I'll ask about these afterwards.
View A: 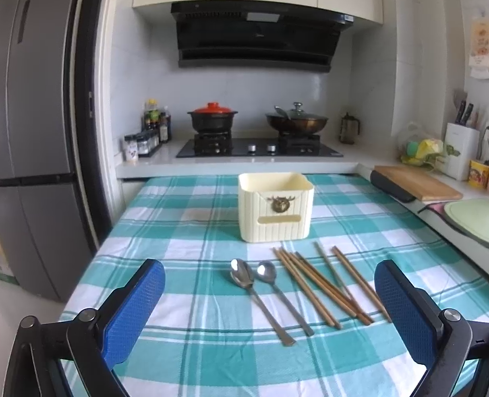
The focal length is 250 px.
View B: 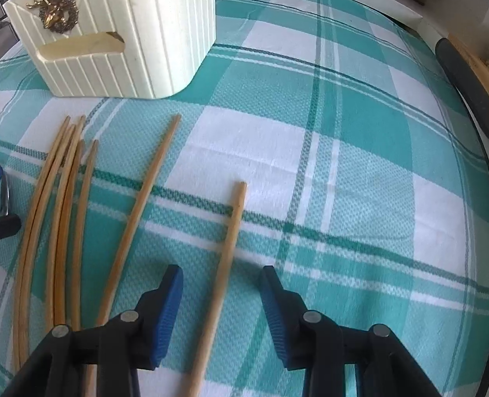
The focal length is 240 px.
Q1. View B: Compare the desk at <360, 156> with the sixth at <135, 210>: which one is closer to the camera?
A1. the sixth

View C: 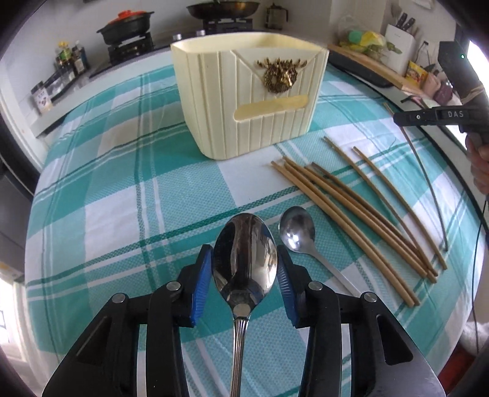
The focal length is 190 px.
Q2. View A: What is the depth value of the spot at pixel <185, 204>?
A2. ~727 mm

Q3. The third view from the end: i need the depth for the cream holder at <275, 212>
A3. ~520 mm

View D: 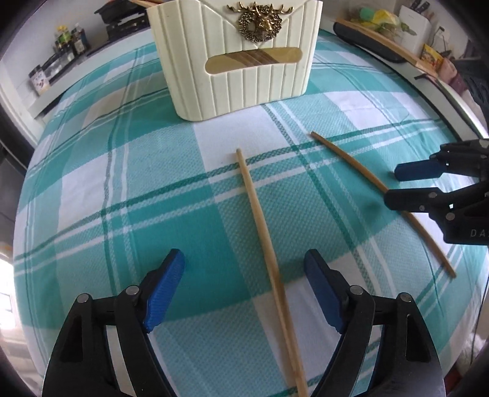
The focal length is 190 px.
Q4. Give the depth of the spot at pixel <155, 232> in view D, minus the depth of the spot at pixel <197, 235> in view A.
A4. -455 mm

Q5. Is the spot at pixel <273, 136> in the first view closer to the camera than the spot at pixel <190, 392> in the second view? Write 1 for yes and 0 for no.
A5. 0

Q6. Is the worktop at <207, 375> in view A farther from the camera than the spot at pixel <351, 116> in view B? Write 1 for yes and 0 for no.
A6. 1

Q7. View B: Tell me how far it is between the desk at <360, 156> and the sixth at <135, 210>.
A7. ~158 mm

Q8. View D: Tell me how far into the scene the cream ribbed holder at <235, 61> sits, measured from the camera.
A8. ~127 mm

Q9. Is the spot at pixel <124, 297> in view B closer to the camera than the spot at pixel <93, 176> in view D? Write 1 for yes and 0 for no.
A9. 1

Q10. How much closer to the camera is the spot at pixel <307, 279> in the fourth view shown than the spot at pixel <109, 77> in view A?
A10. 656 mm

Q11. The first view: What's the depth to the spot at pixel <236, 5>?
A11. ~865 mm

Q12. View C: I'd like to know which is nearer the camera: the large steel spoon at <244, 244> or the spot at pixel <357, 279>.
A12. the large steel spoon at <244, 244>

